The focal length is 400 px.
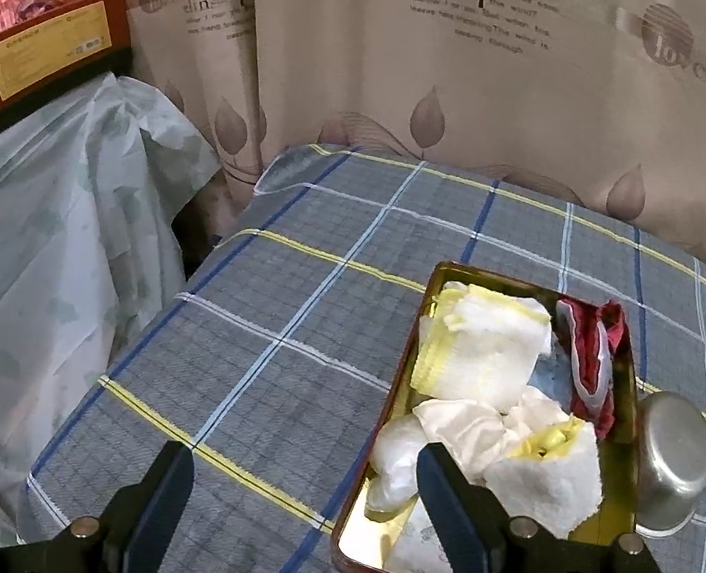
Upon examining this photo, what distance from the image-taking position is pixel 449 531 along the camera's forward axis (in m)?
0.086

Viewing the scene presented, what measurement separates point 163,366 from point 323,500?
0.168 meters

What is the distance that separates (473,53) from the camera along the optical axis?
1.347ft

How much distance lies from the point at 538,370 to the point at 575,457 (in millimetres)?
103

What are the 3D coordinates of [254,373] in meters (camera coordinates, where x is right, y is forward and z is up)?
(-0.075, 0.292, -0.066)

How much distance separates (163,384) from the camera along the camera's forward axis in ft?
0.917

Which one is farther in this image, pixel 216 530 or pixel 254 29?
pixel 254 29

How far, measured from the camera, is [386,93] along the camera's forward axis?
1.685ft

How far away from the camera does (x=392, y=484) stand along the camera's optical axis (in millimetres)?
194

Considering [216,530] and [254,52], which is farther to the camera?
[254,52]

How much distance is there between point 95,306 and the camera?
598mm

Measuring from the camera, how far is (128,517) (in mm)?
65

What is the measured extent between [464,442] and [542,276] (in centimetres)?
24.9

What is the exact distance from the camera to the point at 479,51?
404mm

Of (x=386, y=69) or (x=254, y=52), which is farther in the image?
(x=386, y=69)

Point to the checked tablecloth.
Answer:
(259, 345)

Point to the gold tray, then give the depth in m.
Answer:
(364, 536), 0.204 m

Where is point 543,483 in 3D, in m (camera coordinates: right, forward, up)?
(0.092, 0.154, -0.088)

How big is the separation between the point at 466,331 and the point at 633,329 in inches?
10.01
